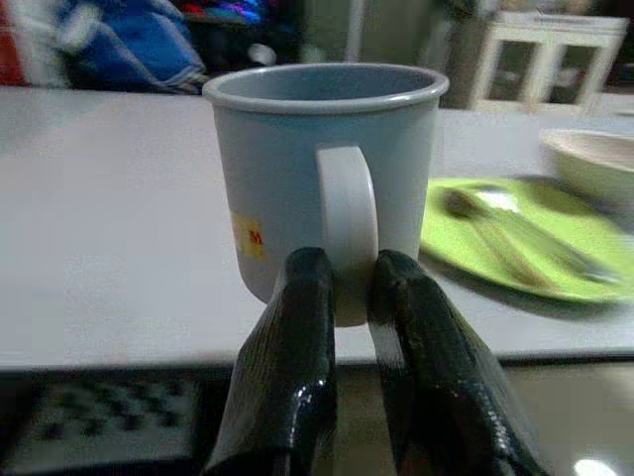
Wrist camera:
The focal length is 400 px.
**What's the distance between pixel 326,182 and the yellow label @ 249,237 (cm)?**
~5.6cm

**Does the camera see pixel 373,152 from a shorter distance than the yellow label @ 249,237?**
Yes

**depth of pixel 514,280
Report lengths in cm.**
~30.9cm

